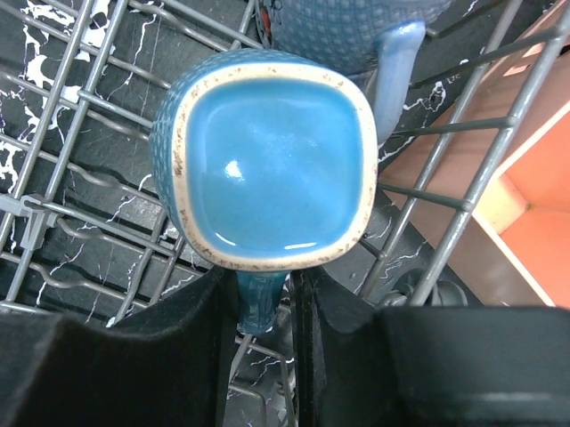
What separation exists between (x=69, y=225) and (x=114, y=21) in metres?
0.106

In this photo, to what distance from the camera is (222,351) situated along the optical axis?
0.317 feet

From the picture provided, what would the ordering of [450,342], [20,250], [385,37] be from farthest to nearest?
[20,250]
[385,37]
[450,342]

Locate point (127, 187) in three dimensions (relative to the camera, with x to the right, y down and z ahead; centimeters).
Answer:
(-8.4, -1.6, 18.5)

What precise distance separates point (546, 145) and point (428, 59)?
75 millimetres

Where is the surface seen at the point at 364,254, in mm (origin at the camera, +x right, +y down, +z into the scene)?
(47, 23, 209)

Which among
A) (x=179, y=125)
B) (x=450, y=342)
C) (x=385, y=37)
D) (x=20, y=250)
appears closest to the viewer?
(x=450, y=342)

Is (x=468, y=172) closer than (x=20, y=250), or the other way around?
(x=468, y=172)

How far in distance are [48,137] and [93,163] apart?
0.025 meters

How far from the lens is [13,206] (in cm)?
17.6

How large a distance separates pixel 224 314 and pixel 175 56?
0.140 metres

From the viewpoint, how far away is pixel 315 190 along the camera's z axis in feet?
0.292

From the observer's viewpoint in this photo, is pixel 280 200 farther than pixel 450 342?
Yes

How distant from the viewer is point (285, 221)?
0.091 m

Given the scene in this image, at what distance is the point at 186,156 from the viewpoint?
0.084 metres

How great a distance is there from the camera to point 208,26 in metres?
0.176

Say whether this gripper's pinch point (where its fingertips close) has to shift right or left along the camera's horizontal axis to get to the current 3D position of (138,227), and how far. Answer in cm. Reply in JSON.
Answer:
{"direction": "left", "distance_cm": 7.3}

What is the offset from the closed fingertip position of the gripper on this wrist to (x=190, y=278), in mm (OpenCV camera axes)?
(-47, 19, 51)

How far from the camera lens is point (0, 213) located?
0.601ft

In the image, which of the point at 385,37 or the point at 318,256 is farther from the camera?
the point at 385,37

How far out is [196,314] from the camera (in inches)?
3.06

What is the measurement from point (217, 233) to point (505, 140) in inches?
3.61

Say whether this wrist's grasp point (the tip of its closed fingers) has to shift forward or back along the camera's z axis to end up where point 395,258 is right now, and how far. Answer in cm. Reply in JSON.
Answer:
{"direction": "forward", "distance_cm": 6.2}

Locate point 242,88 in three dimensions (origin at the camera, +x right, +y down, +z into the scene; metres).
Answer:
(-0.010, -0.031, 0.084)

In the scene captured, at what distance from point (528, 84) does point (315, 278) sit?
0.288ft

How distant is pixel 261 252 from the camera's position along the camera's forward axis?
9.3 centimetres

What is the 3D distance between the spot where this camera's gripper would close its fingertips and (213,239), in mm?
60
